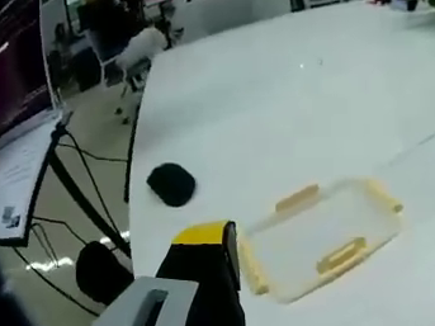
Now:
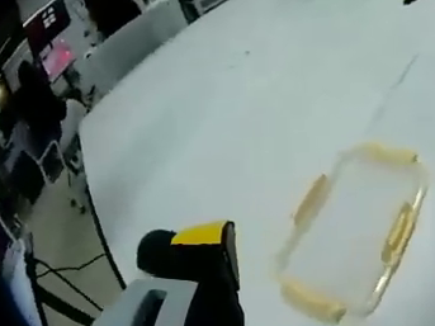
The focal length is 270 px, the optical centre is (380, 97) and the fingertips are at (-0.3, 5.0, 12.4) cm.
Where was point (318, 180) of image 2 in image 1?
[310, 187]
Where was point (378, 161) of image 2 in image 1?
[367, 198]
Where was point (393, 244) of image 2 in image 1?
[333, 262]
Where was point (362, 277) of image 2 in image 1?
[298, 274]
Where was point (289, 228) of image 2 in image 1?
[271, 212]
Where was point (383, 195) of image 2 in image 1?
[351, 225]
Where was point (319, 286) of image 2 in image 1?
[262, 262]
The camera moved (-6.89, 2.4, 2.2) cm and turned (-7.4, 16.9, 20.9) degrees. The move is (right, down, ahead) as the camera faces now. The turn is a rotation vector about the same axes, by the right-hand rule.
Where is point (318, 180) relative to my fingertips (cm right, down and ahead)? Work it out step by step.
In image 1: (310, 187)
Lens distortion: small
Without the rotation = (310, 187) rotated by (7.4, -16.9, -20.9) degrees = (257, 193)
Shift in x = 257 − 318 = -61 px
Pixels from centre = 257 − 380 = -123 px
Depth = (focal length × move right − pixels from centre × move ahead) / shift = (270 × (-6.89) − (-123) × 2.2) / (-61) = (-1860.3 − (-270.6)) / (-61) = -1589.7 / (-61) = 26.1 cm
Right of the camera ≈ -6.3 cm
Down from the camera ≈ 8.5 cm
From the fingertips = (right, down, depth) − fingertips = (-6.3, 8.5, 26.1) − (-0.3, 5.0, 12.4) = (-6.0, 3.5, 13.7) cm
Would the fingertips close on that exact spot? no
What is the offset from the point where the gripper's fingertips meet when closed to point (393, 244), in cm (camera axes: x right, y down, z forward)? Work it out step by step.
In image 1: (333, 262)
Lens distortion: large, but it mostly cancels out here
Without the rotation = (333, 262) rotated by (7.4, -16.9, -20.9) degrees = (311, 246)
Shift in x = 311 − 393 = -82 px
Pixels from centre = 311 − 380 = -69 px
Depth = (focal length × move right − pixels from centre × move ahead) / shift = (270 × (-6.89) − (-69) × 2.2) / (-82) = (-1860.3 − (-151.8)) / (-82) = -1708.5 / (-82) = 20.8 cm
Right of the camera ≈ 1.1 cm
Down from the camera ≈ 12.6 cm
From the fingertips = (right, down, depth) − fingertips = (1.1, 12.6, 20.8) − (-0.3, 5.0, 12.4) = (1.4, 7.6, 8.4) cm
Would the fingertips close on that exact spot? no
